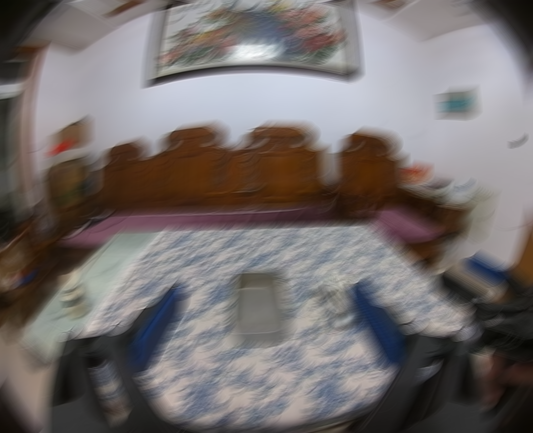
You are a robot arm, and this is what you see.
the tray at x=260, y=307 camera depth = 0.489 m
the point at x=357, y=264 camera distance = 0.660 m
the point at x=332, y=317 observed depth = 0.448 m
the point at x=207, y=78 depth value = 1.307 m
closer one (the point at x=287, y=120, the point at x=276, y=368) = The point at x=276, y=368
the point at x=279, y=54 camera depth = 1.239 m
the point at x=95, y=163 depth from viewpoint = 1.466 m
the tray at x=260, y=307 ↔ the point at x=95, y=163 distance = 2.152 m
